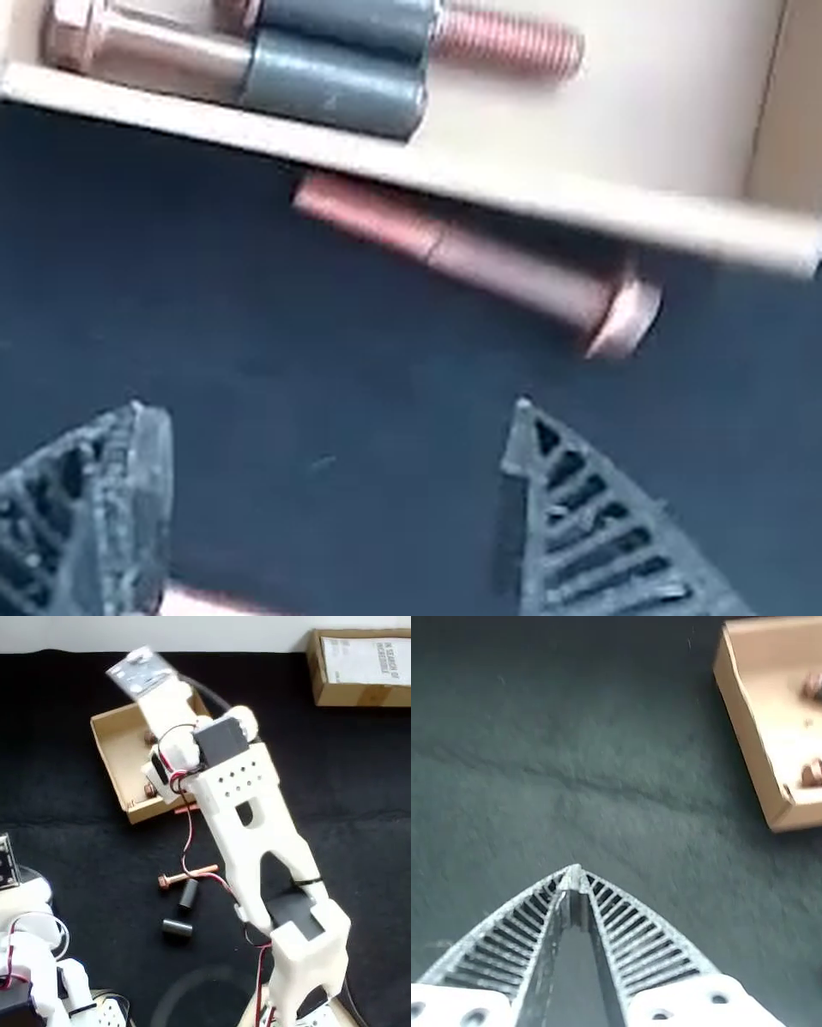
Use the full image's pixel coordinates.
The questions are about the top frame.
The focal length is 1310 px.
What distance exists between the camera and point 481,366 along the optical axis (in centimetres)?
28.3

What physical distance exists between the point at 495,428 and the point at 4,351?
0.344 ft

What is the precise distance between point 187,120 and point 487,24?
0.071 meters

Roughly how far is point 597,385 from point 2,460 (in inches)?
4.99

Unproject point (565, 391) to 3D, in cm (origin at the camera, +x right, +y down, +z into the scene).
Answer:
(3.2, 1.8, 28.6)

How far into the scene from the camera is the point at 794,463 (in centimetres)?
29.5

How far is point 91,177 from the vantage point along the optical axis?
0.264 meters

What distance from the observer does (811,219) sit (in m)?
0.252

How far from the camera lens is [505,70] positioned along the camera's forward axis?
0.270 m

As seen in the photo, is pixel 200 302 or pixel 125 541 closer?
pixel 125 541

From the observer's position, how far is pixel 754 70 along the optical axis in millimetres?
279

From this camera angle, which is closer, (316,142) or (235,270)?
(316,142)

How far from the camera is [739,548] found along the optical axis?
11.59 inches

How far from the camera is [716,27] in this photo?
0.908 ft

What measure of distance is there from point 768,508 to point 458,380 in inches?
2.79

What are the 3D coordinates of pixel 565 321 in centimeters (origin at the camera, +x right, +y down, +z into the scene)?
(3.2, 0.3, 28.4)
